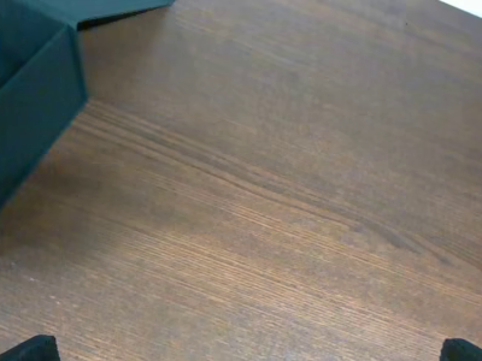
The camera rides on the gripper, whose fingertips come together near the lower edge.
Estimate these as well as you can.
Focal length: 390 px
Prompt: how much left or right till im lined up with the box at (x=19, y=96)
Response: 15.9 cm to the left

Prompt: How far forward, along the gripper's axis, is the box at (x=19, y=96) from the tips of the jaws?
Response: About 20.4 cm

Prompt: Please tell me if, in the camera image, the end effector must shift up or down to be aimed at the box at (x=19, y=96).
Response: Up

